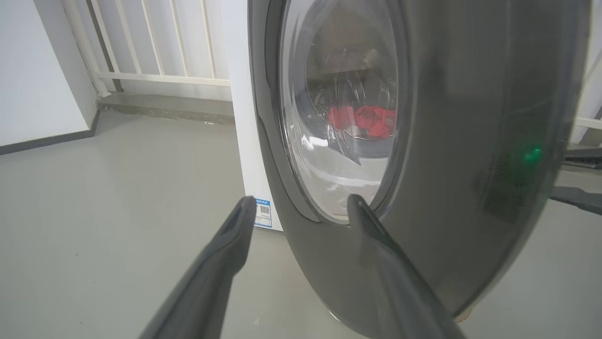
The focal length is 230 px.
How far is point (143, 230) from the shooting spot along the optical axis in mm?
659

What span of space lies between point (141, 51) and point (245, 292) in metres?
1.49

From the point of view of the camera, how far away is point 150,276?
55.5 cm

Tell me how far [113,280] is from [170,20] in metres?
1.27

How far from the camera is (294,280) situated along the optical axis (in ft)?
1.96

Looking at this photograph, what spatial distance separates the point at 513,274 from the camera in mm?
689

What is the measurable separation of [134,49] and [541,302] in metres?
2.10

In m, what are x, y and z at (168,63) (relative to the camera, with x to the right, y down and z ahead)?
(-0.761, -0.682, 1.309)

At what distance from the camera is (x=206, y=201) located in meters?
0.78

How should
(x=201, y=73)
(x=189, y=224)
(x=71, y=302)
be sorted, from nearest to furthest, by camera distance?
(x=71, y=302), (x=189, y=224), (x=201, y=73)

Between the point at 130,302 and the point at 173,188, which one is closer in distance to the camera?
the point at 130,302

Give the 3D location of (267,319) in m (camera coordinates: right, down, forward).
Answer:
(-0.074, 0.307, 0.515)

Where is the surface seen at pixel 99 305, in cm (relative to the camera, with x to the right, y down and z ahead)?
(-43.9, 26.8, 48.5)

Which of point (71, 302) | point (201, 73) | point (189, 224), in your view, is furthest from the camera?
point (201, 73)

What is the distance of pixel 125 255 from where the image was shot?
588 mm

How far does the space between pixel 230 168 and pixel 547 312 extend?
1102 mm

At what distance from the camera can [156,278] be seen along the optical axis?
1.815 ft

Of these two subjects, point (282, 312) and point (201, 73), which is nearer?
point (282, 312)

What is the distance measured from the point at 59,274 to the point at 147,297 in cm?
23.3

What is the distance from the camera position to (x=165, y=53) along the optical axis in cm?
128.0

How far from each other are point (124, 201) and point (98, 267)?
0.25 meters

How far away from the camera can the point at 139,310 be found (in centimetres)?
49.1

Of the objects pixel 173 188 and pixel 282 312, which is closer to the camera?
pixel 282 312
